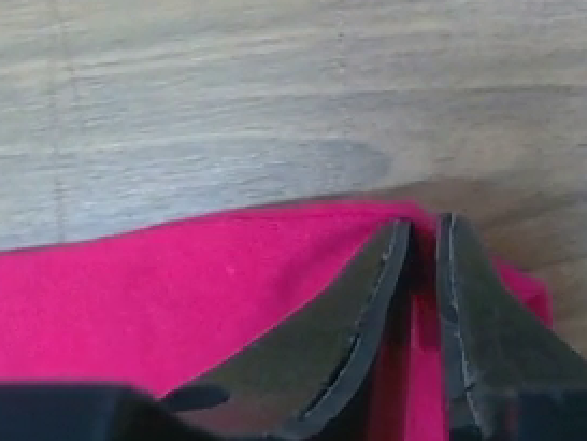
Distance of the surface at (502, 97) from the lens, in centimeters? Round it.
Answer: 18
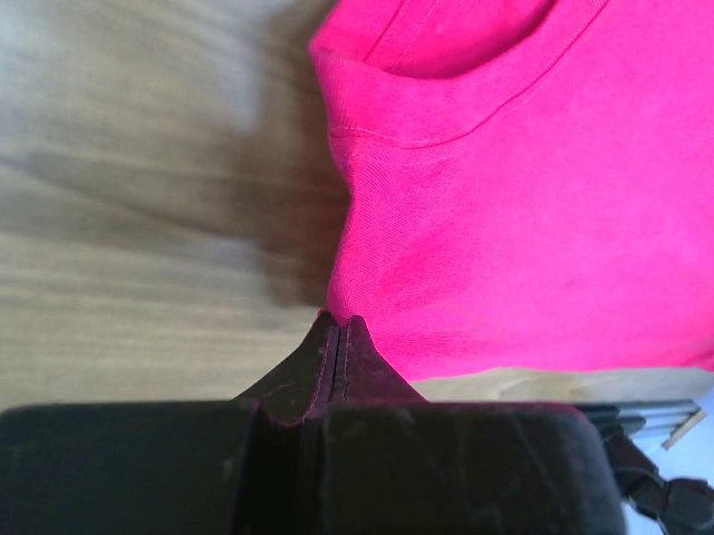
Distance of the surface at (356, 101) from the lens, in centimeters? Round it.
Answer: 14
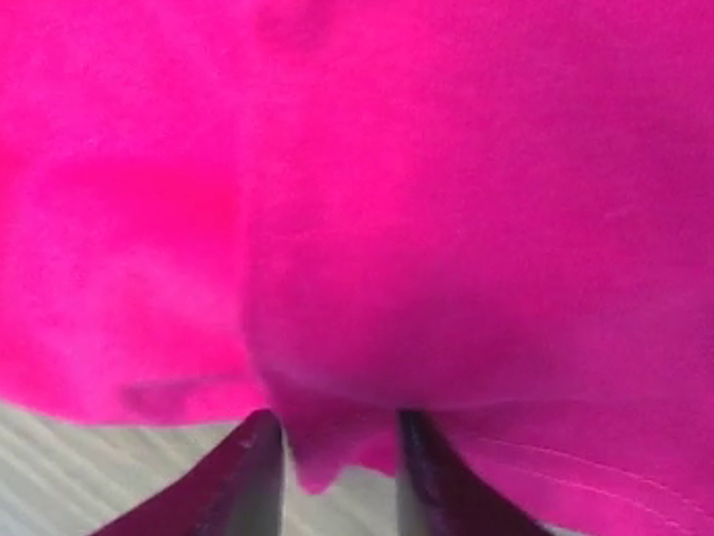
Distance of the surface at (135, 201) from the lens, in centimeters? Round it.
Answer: 14
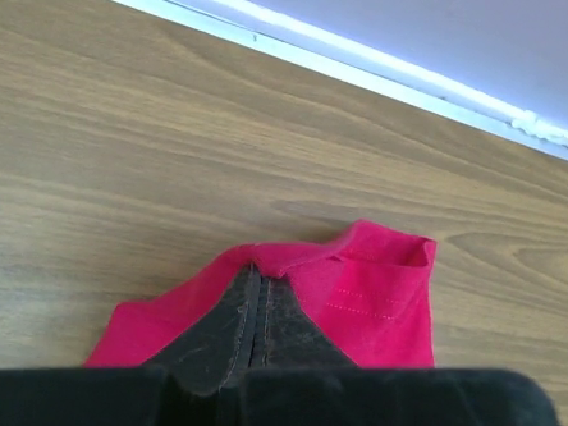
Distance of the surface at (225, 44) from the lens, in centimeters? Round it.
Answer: 23
